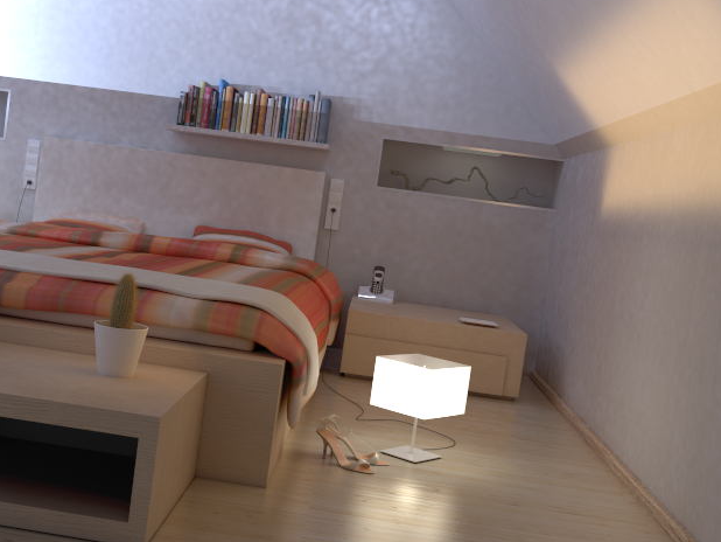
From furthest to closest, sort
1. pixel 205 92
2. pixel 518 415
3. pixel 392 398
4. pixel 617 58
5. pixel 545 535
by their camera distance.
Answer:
pixel 205 92
pixel 518 415
pixel 617 58
pixel 392 398
pixel 545 535

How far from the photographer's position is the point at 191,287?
3.26 m

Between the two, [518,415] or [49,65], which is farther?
[49,65]

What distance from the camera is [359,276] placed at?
5.94 meters

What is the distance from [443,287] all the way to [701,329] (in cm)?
288

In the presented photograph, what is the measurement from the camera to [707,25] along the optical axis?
2834 mm

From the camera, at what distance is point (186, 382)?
8.97 feet

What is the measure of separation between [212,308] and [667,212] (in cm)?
163

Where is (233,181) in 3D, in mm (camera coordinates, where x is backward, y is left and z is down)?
(-5821, 718, -506)

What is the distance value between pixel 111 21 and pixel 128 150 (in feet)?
2.50

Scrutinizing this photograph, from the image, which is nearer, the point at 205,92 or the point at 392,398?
the point at 392,398

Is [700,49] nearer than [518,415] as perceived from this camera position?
Yes

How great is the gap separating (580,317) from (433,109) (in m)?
1.63

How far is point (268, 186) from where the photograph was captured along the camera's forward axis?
19.1ft

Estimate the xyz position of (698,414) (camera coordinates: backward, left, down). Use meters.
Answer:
(-3.04, -0.96, 0.41)

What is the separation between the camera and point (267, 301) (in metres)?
3.21

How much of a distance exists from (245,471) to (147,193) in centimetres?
319

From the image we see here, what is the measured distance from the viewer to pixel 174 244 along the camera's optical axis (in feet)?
15.8

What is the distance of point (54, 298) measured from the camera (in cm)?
301

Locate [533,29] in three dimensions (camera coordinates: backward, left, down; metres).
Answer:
(-4.56, -0.75, -1.05)

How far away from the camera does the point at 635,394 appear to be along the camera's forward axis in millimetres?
3735

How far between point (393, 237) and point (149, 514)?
12.3 feet

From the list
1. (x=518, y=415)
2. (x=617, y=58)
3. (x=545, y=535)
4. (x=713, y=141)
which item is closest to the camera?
(x=545, y=535)
